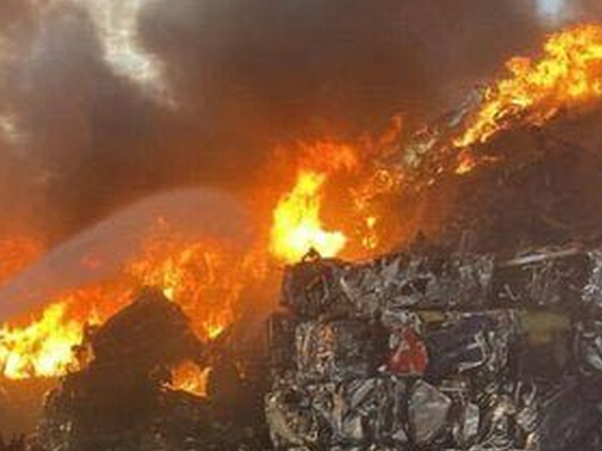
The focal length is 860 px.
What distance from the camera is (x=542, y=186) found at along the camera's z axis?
41.0 feet

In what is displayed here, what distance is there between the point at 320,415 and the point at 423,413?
1531 mm

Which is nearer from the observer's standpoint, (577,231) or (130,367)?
(577,231)

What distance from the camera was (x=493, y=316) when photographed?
9875 millimetres

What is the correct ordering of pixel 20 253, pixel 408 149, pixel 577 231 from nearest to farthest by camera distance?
pixel 577 231
pixel 408 149
pixel 20 253

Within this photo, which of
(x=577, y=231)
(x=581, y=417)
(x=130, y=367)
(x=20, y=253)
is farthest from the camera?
(x=20, y=253)

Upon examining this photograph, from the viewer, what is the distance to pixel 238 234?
2102cm

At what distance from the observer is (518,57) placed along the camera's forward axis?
20.6m

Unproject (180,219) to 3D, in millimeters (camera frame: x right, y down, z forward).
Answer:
(-3189, -172, 22405)

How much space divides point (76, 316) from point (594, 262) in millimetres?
14528

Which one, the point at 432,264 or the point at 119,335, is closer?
the point at 432,264

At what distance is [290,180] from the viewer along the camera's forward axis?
2104 centimetres

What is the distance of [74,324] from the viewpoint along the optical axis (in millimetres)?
20962

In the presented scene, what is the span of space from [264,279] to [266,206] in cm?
337

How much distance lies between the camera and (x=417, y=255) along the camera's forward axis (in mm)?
10965

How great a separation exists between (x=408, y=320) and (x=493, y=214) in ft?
9.07

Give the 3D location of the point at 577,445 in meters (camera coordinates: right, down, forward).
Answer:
(2.78, 2.25, 9.20)

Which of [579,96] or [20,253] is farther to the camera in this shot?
[20,253]

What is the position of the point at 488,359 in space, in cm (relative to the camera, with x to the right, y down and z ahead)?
(204, 148, 983)

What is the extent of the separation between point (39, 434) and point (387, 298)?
8.53 m

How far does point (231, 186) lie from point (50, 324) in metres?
5.82

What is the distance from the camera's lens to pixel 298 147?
857 inches

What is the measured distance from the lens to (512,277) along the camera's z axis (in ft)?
33.0
